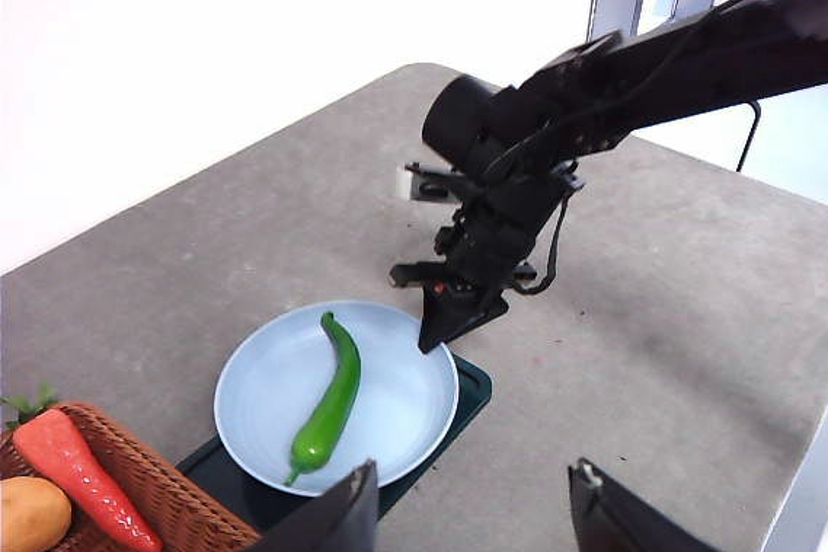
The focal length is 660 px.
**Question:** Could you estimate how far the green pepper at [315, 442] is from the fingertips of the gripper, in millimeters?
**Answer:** 443

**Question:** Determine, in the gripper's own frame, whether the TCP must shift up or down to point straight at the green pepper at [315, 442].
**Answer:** down

